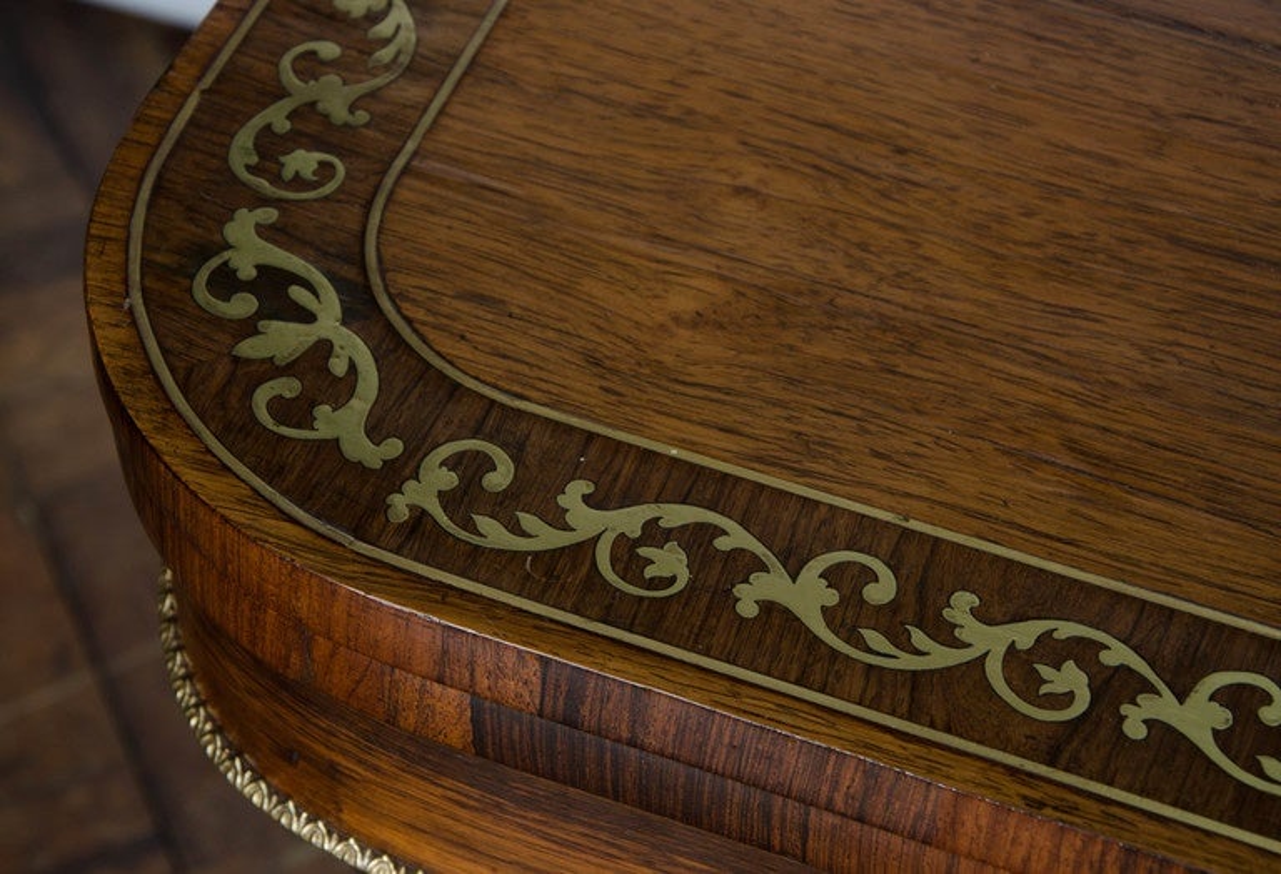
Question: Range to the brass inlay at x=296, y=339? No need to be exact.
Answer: The brass inlay at x=296, y=339 sits about 74 cm away.

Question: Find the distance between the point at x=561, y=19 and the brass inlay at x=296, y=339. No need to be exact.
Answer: My estimate is 15 cm.

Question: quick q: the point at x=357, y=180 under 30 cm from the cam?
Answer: No.

